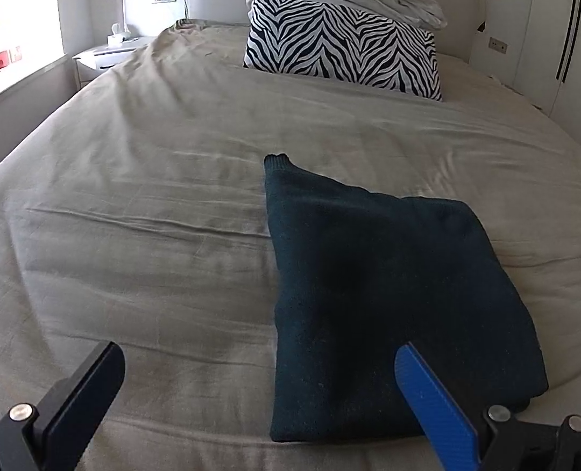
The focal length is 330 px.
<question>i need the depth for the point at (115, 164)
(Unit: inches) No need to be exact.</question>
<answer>16 in</answer>
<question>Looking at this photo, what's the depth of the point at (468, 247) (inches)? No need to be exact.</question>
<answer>13 in</answer>
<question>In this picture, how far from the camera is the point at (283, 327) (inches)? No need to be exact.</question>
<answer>10 in</answer>
